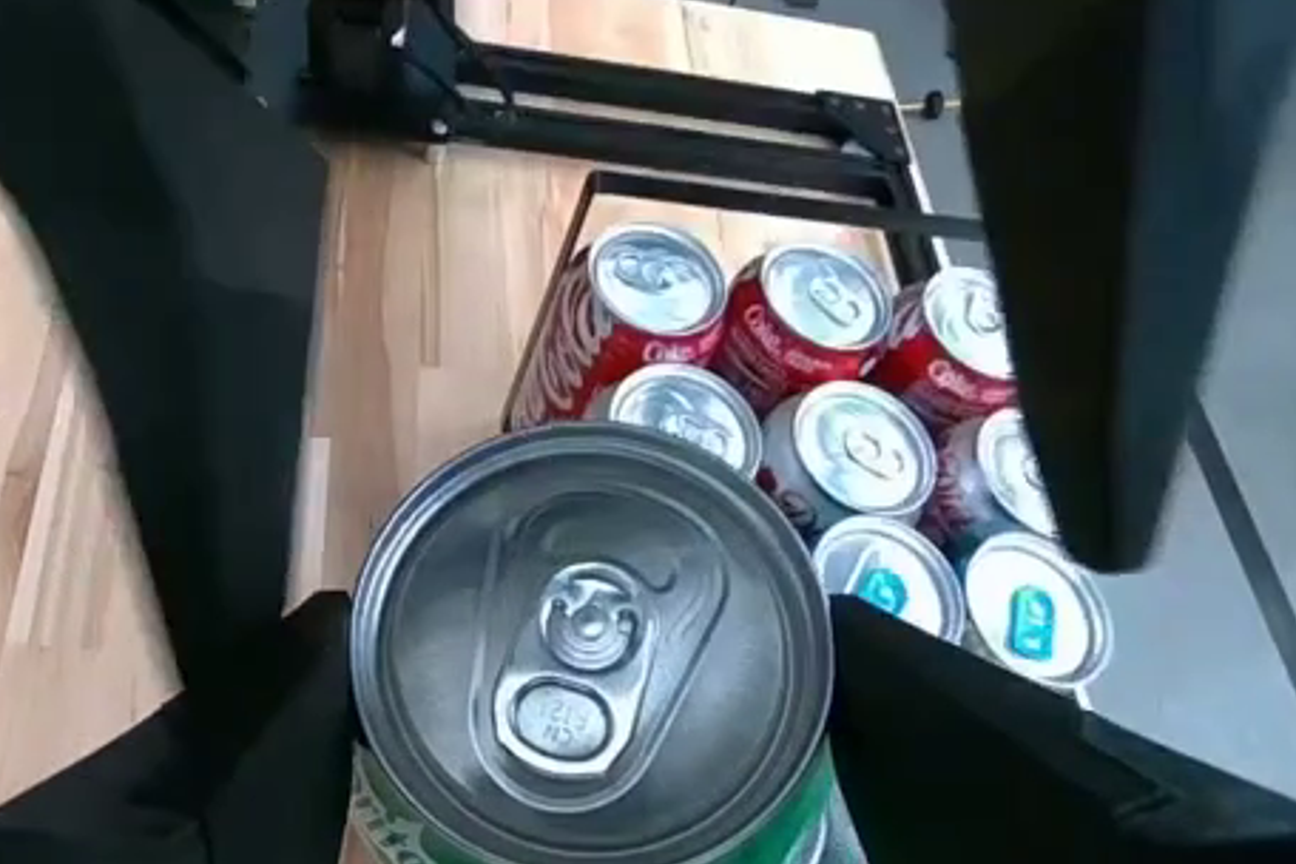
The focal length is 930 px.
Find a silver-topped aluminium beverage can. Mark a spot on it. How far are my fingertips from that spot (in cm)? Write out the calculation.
Where the fingertips would meet: at (612, 629), depth ≈ 10.9 cm
Silver-topped aluminium beverage can: at (851, 453), depth ≈ 32.3 cm
Ahead = object depth − fingertip depth = 32.3 − 10.9 = 21.4 cm
Right of the fingertips ≈ 10.4 cm
Down from the fingertips ≈ -2.5 cm
Total distance = √(ahead² + right² + down²) = √(21.4² + 10.4² + (-2.5)²) = 23.9 cm
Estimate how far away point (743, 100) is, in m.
0.640
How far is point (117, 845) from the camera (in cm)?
5.1
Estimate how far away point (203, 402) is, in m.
0.082
